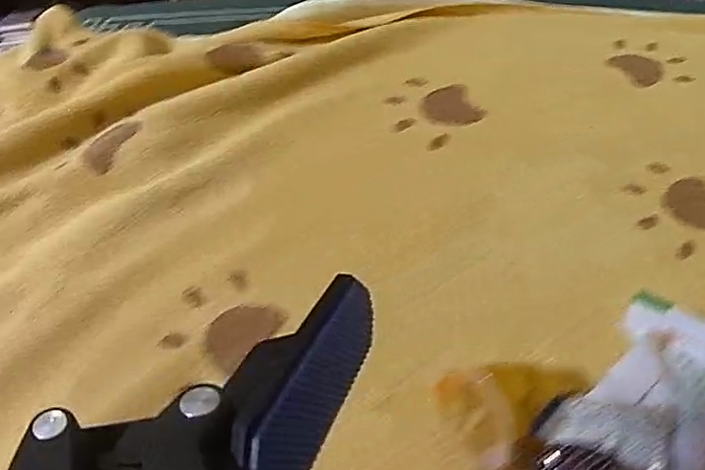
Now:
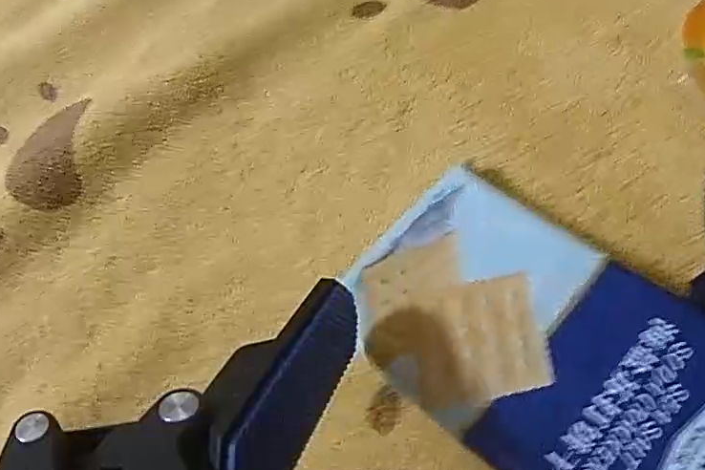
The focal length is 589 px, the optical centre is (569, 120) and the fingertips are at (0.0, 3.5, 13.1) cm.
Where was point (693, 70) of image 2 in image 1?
[446, 428]
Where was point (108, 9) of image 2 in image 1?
out of view
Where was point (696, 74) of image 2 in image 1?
[449, 432]
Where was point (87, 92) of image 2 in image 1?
out of view
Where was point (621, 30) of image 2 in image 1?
[388, 392]
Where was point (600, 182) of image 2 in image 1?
out of view
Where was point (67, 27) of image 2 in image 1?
out of view
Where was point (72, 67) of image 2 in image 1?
out of view
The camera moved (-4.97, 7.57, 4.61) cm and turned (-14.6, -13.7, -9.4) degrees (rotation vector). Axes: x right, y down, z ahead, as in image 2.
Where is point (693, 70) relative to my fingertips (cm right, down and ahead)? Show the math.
Same point in image 1: (446, 428)
Lens distortion: too large to triangulate
Depth: about 18.7 cm
Right of the camera = (x - centre x) * depth / focal length = (693 - 569) * 18.7 / 589 = 3.9 cm
Down from the camera = (y - centre y) * depth / focal length = (70 - 120) * 18.7 / 589 = -1.6 cm
Offset = (right, down, depth) - fingertips = (3.9, -1.6, 18.7) - (0.0, 3.5, 13.1) = (3.9, -5.1, 5.6) cm
Is that point where the fingertips would close? no
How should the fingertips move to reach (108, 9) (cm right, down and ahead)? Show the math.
Same point in image 1: out of view, so can't triangulate
Depth: about 17.7 cm
Right of the camera: about -18.3 cm
Down from the camera: about -4.4 cm
Offset = (right, down, depth) - fingertips = (-18.3, -4.4, 17.7) - (0.0, 3.5, 13.1) = (-18.3, -7.9, 4.6) cm
Is that point where the fingertips would close? no
